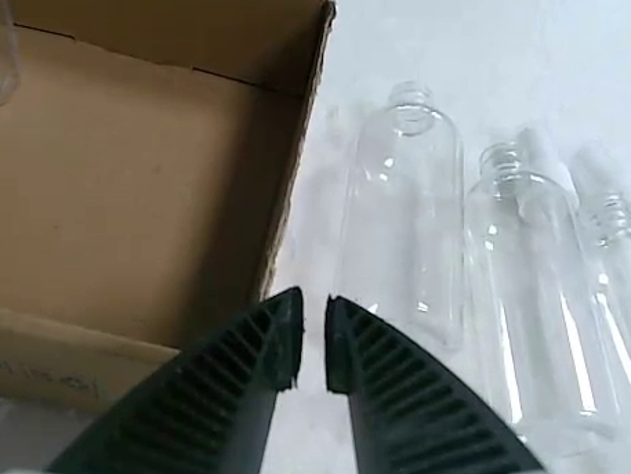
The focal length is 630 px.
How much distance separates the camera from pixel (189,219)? 8.8 inches
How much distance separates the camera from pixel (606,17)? 13.3 inches
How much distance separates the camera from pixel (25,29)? 10.2 inches
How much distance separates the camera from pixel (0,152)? 8.9 inches
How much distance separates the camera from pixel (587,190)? 10.4 inches
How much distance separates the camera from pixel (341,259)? 9.0 inches
